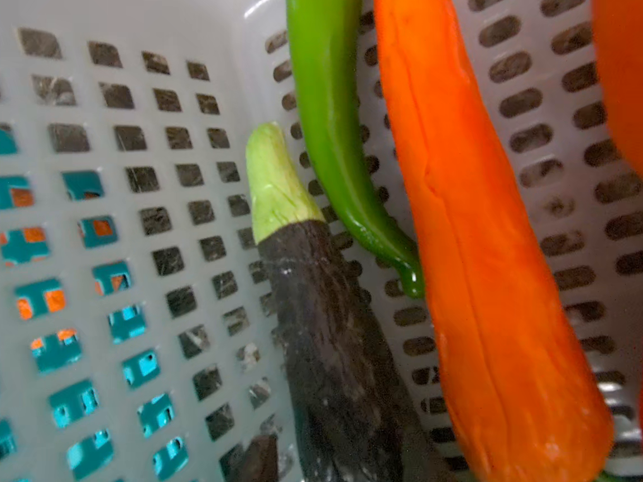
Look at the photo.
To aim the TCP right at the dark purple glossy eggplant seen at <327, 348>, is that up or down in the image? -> up
